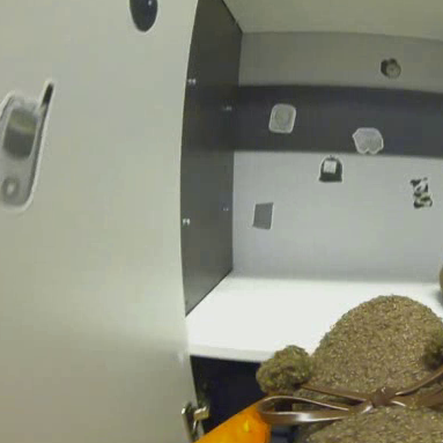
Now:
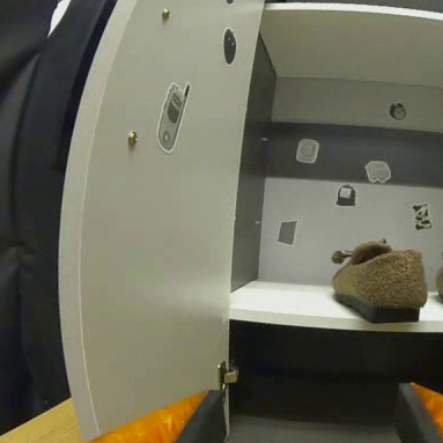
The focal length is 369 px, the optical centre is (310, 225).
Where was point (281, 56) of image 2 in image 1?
[245, 7]
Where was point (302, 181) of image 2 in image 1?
[278, 154]
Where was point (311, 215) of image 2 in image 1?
[290, 194]
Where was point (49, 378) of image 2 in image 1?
hidden
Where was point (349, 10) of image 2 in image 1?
out of view
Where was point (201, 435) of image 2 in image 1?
on the gripper
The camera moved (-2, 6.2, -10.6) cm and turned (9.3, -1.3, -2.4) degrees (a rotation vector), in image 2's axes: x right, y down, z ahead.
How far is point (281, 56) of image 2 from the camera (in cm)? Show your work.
Same point in image 1: (245, 7)
Lens distortion: too large to triangulate
Estimated depth ~ 60.1 cm
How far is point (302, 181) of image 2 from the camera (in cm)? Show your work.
Same point in image 1: (278, 154)
Lens distortion: too large to triangulate
Estimated depth ~ 69.0 cm
